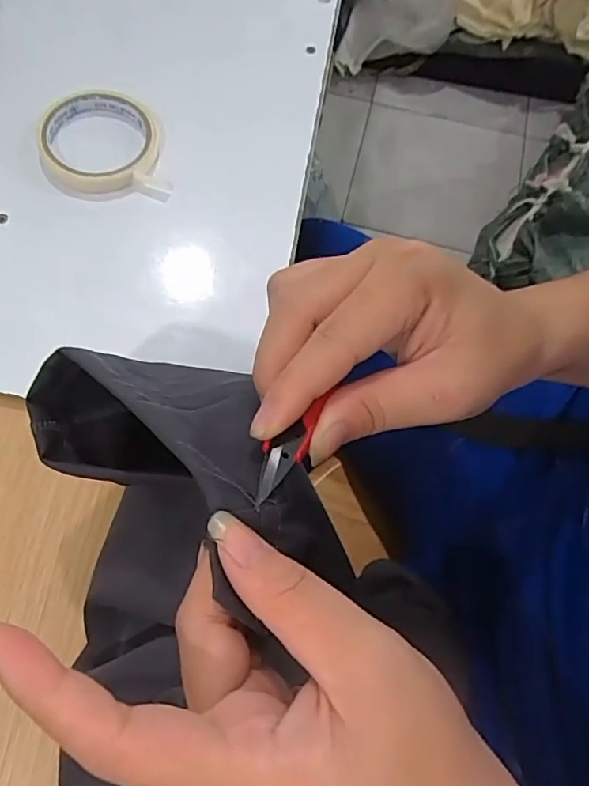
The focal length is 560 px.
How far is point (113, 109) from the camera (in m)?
0.425
